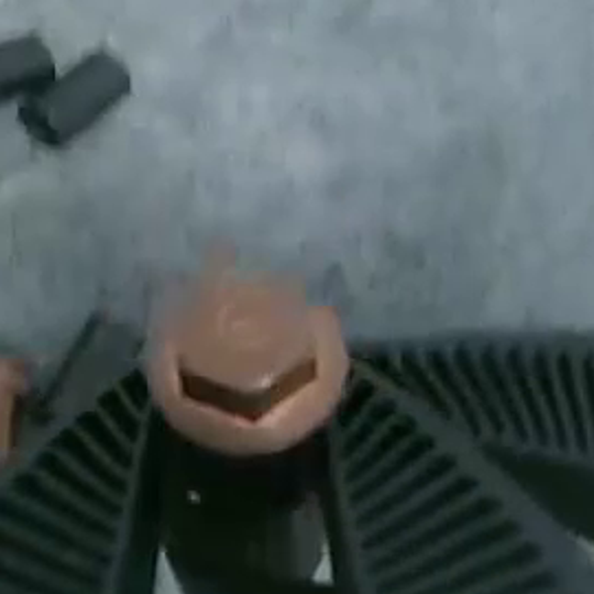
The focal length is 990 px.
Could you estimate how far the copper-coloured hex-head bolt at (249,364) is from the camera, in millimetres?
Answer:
About 110 millimetres.
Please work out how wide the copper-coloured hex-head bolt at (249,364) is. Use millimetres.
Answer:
About 21 millimetres.
